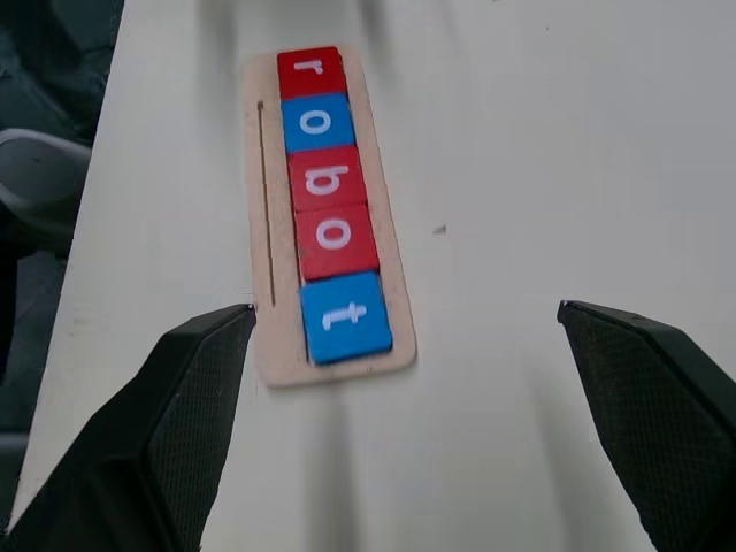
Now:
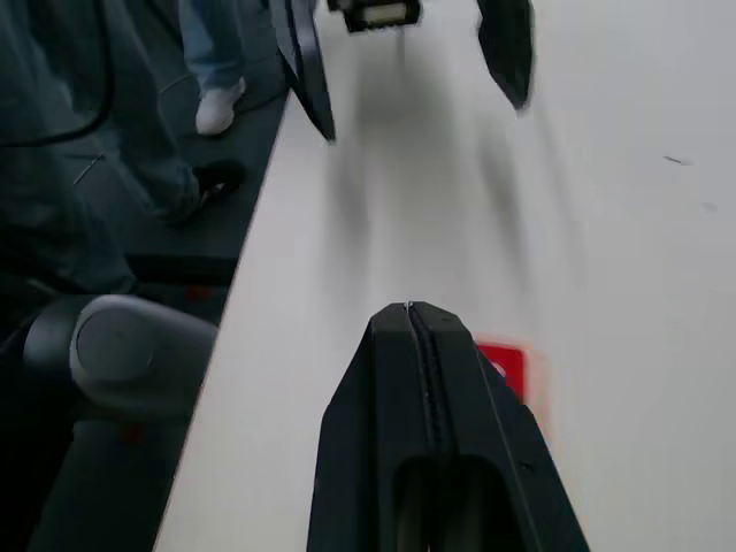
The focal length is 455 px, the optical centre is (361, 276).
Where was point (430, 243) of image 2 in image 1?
[312, 32]
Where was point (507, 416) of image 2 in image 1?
on the gripper
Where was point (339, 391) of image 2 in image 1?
on the gripper
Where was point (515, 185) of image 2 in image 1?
out of view
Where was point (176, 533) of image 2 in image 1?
[133, 280]
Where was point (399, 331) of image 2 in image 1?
on the gripper
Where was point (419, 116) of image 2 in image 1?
out of view
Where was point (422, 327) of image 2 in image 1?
on the gripper
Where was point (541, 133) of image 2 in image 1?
out of view
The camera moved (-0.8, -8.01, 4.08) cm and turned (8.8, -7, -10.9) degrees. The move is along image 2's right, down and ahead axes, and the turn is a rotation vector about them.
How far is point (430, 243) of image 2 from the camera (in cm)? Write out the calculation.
In image 1: (312, 32)
Lens distortion: small
Corrected for the turn = (312, 32) rotated by (-8.8, 7, 10.9) degrees = (406, 116)
Disparity in y = 116 - 243 = -127 px
Pixels from centre = 116 - 276 = -160 px
Depth = (focal length * move down - pixels from centre * move ahead) / disparity = (455 * (-8.01) - (-160) * 4.08) / (-127) = (-3644.55 - (-652.8)) / (-127) = -2991.75 / (-127) = 23.6 cm
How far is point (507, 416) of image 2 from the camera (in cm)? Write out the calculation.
In image 1: it moves with the camera, so can't triangulate
Depth: about 6.5 cm
